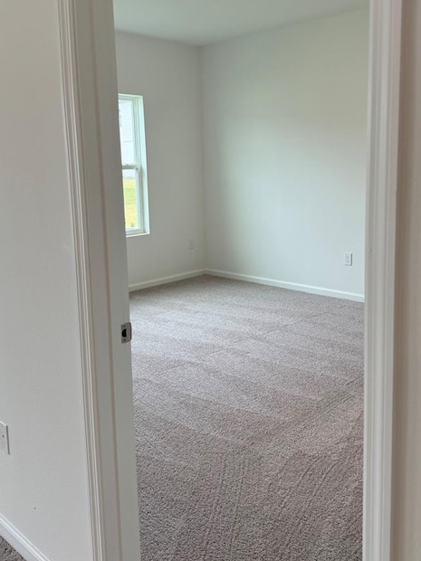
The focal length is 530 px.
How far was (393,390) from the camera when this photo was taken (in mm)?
870

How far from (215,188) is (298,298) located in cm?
162

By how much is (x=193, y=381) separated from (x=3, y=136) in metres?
2.10

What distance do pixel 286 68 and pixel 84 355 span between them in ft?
14.2

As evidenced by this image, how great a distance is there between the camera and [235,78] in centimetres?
540

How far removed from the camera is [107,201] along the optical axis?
1382 mm

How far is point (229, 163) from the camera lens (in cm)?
567

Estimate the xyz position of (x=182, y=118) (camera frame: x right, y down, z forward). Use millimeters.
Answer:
(-306, -1762, 5651)

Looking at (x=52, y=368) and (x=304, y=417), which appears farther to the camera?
(x=304, y=417)

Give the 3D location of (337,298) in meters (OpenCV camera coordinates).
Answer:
(1.21, 0.16, 5.10)

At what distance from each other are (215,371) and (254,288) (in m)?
2.18

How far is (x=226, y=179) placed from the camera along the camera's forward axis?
5.75 m

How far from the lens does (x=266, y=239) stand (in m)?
5.56

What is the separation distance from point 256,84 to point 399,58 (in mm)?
4791

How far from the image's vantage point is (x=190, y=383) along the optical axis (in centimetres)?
330

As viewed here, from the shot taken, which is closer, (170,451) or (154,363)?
(170,451)

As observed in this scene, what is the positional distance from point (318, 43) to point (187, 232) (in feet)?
7.85

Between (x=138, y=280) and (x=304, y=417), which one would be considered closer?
(x=304, y=417)

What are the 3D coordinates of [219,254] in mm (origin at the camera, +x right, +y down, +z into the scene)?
(103, -300, 6047)

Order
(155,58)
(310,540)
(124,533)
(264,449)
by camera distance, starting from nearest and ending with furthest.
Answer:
(124,533)
(310,540)
(264,449)
(155,58)

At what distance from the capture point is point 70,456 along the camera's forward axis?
1618 mm

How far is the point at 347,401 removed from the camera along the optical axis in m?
3.01

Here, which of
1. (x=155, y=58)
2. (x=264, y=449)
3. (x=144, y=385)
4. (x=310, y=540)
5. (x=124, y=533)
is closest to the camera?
(x=124, y=533)
